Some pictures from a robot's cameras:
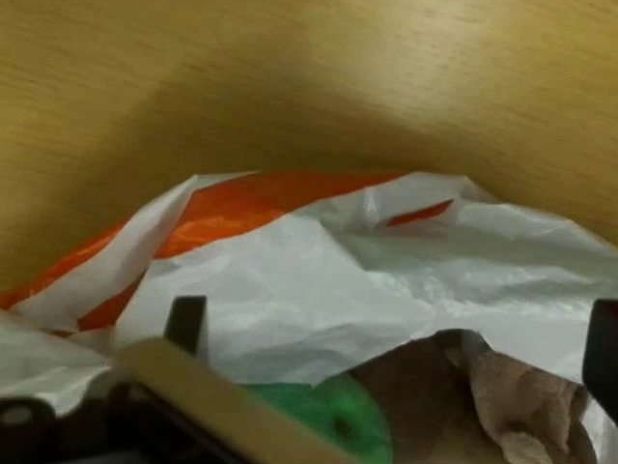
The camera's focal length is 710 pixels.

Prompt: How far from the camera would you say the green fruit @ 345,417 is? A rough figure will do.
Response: About 28 cm

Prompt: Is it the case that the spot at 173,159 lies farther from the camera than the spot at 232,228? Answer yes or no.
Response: Yes

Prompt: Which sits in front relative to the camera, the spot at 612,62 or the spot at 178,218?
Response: The spot at 178,218

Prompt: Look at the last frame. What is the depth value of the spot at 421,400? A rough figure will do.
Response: About 32 cm

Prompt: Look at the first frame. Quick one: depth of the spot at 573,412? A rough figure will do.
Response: About 32 cm

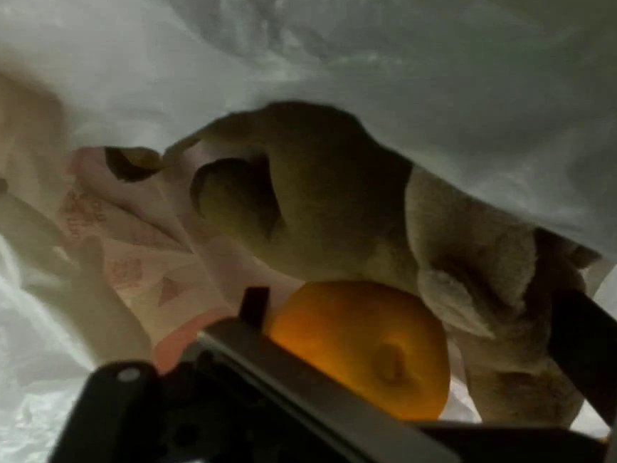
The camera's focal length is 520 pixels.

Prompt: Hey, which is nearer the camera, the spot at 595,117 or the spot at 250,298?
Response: The spot at 595,117

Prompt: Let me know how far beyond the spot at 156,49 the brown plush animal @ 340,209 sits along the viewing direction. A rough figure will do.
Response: About 6 cm

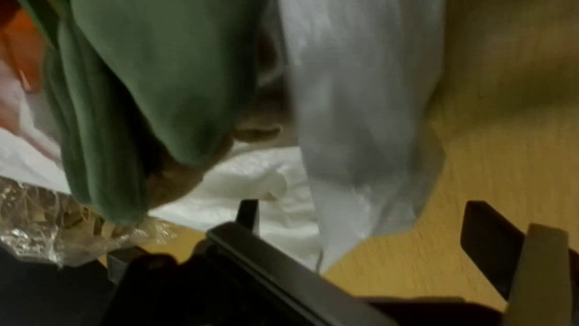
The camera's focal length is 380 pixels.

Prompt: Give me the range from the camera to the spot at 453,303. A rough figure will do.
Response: About 9 cm

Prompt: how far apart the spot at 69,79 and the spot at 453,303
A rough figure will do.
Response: About 14 cm

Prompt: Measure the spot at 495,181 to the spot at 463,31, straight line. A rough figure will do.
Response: About 9 cm

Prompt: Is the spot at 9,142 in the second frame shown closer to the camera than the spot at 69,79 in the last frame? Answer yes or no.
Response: No

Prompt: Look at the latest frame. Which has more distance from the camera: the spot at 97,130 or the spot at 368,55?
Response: The spot at 97,130

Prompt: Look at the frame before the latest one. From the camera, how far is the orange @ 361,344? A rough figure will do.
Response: About 19 cm

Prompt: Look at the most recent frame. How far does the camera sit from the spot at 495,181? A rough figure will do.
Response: About 21 cm

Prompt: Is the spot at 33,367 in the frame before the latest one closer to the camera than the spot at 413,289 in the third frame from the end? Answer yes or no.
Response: Yes

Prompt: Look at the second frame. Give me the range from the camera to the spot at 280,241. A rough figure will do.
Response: About 20 cm

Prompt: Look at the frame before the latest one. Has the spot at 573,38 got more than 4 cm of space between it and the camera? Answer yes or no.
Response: Yes

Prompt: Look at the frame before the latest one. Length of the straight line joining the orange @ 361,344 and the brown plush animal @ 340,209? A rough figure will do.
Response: About 5 cm

